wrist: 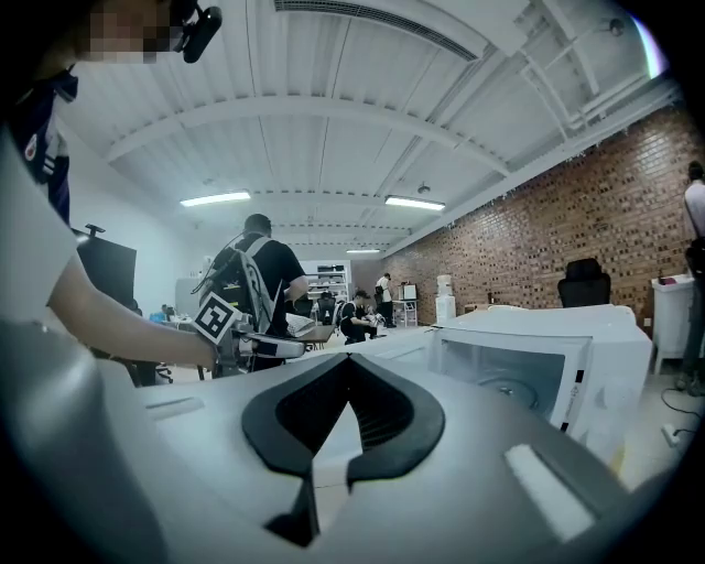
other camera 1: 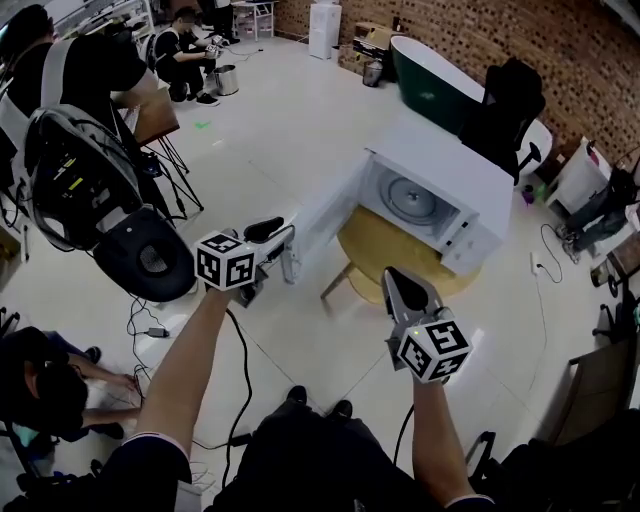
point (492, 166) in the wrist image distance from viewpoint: 1.8 m
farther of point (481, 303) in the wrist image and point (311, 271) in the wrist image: point (311, 271) in the wrist image
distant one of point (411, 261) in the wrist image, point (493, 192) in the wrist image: point (411, 261) in the wrist image
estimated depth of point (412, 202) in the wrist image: 2.6 m
